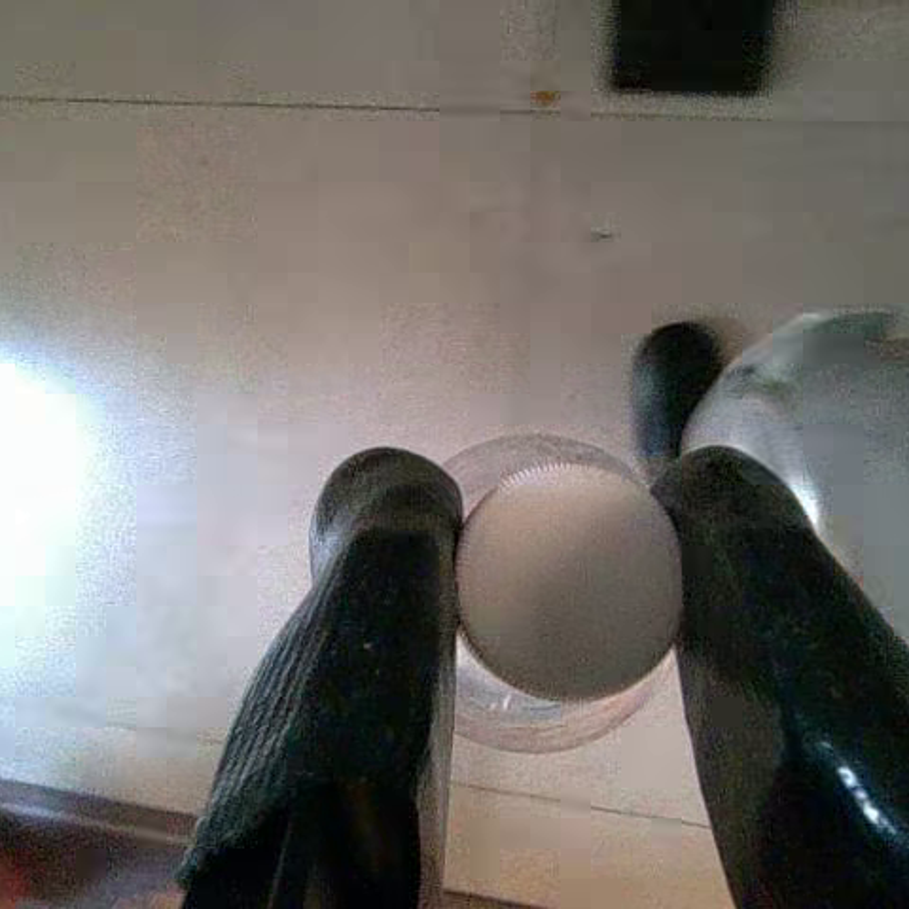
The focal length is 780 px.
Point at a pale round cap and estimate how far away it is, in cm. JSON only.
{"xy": [569, 557], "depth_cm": 8.6}
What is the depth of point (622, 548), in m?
0.086
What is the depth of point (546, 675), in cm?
8.4
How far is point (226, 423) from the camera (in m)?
0.690
